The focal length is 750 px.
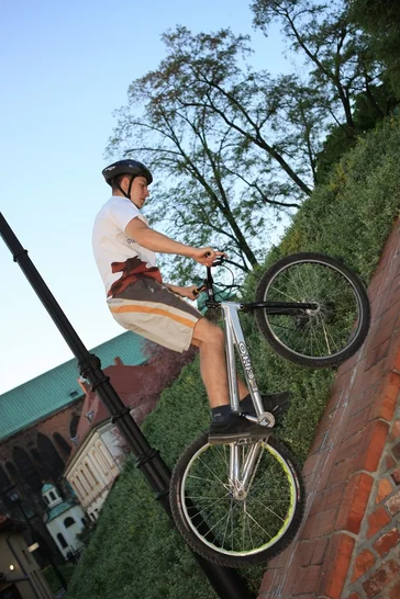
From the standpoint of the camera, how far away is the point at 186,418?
1366 cm

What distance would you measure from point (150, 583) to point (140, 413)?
60.3ft

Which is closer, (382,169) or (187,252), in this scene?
(187,252)

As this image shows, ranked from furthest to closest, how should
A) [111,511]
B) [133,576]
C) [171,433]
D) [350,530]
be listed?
[111,511] → [171,433] → [133,576] → [350,530]

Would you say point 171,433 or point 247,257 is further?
point 247,257

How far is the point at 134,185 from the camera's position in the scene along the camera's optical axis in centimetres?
505

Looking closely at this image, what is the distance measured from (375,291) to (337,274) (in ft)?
3.48

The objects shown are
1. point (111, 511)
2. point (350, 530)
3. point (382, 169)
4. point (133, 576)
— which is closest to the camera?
point (350, 530)

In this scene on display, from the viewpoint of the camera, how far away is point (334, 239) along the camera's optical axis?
8.91 meters

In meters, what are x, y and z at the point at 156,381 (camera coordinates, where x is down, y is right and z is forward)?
(2.81, -1.49, 25.72)

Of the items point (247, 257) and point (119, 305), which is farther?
point (247, 257)

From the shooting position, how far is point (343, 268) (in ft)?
17.3

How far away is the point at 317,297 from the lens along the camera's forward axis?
541 cm

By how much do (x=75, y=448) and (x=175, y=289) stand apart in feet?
213

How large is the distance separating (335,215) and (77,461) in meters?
60.9

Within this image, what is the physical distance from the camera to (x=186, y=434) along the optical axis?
1253cm

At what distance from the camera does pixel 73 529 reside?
7503cm

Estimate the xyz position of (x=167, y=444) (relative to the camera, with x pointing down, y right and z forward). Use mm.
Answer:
(2757, -614, 14191)

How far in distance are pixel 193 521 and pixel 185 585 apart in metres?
3.41

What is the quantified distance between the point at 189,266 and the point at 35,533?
179 feet

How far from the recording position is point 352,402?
5206 mm

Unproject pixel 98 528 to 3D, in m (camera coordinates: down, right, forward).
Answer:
(6.13, -2.72, 20.09)

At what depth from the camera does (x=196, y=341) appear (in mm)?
4887
